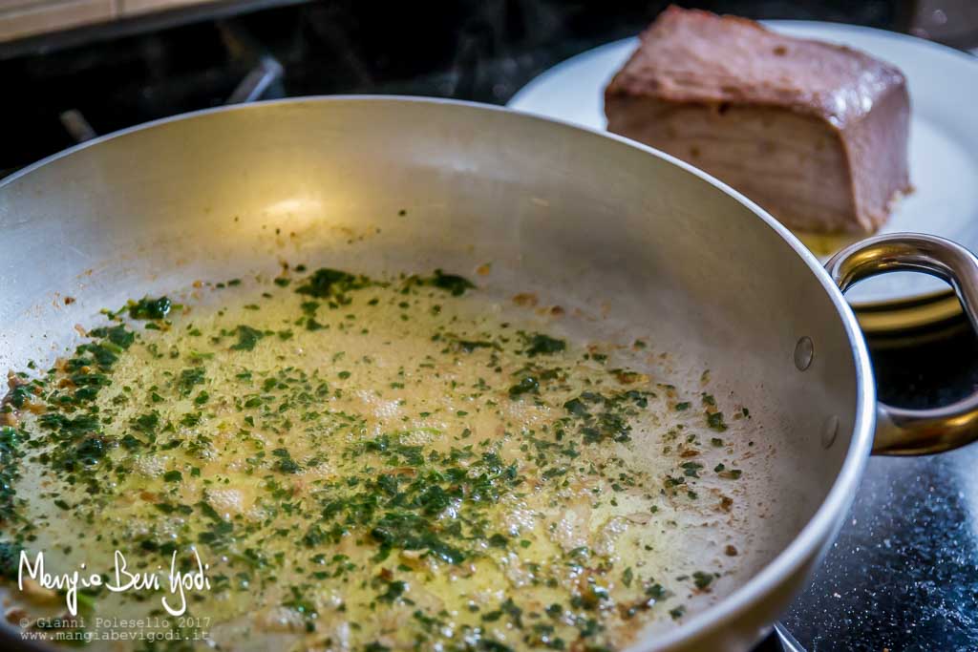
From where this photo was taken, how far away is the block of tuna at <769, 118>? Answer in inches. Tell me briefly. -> Looking through the camera, the block of tuna at <769, 118> is about 23.5 inches away.
